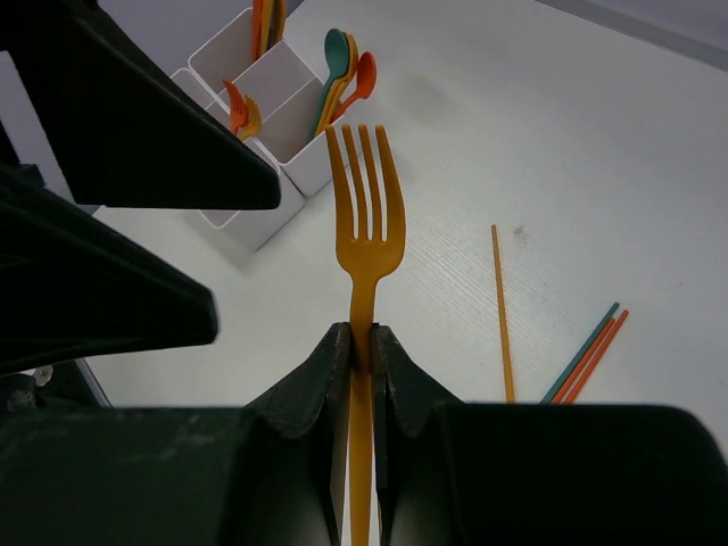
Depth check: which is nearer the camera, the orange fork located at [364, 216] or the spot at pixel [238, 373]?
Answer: The orange fork located at [364, 216]
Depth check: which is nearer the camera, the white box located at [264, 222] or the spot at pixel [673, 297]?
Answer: The spot at pixel [673, 297]
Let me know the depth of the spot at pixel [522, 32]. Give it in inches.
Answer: Roughly 20.8 in
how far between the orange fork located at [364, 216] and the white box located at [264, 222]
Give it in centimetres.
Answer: Roughly 37.9 cm
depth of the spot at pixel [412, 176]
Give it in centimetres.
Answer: Roughly 50.0 cm
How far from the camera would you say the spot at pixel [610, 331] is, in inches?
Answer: Roughly 15.2 in
